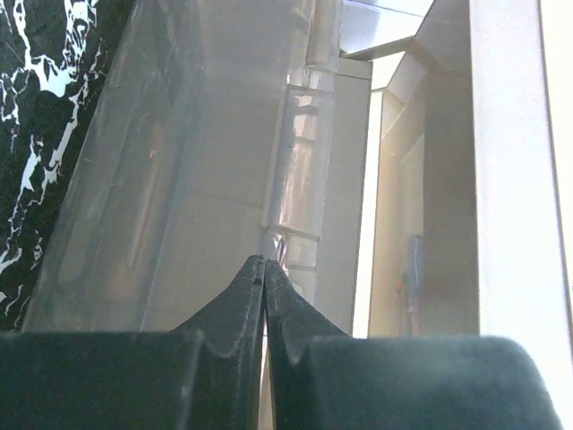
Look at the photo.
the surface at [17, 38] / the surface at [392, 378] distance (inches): 6.3
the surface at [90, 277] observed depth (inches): 8.0
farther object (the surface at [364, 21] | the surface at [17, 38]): surface at [364, 21]
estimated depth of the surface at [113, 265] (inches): 8.6
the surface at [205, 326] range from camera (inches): 3.2
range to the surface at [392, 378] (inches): 1.3
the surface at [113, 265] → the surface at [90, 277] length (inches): 0.6
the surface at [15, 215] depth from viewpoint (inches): 5.7
